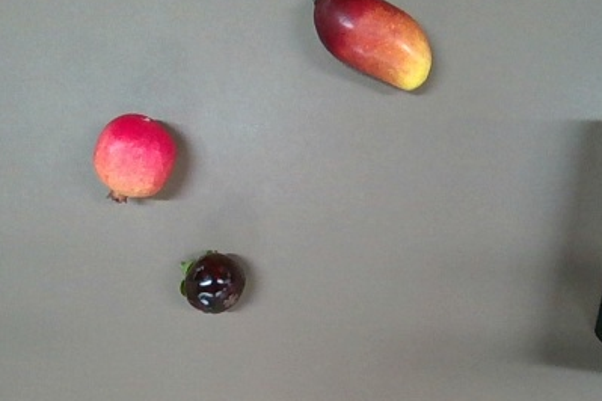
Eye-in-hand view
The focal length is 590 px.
To get the oblong red-and-yellow fruit @ <367, 33> over to the pinkish-red round fruit @ <133, 159>, would it have to go right or left in the image? left
Would the oblong red-and-yellow fruit @ <367, 33> be too wide for fingers opened to 100 mm? Answer yes or no. no
From the pinkish-red round fruit @ <133, 159>, which vertical direction in the image leads to the oblong red-and-yellow fruit @ <367, 33>? Say up or down. up
Would the pinkish-red round fruit @ <133, 159> turn out narrow enough for fingers spreading to 53 mm? Answer yes or no. no
